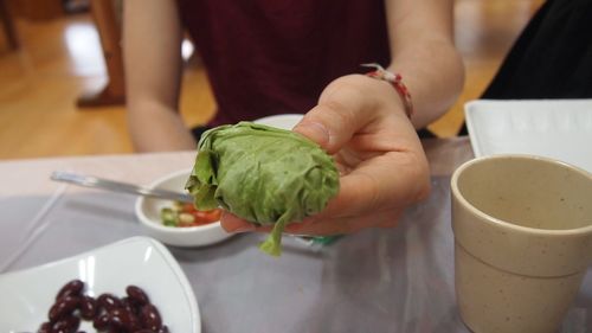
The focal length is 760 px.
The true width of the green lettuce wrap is 0.077 m.
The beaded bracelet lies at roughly 0.568 m from the camera.
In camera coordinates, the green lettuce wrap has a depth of 0.401 m.
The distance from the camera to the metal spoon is 0.603 m.
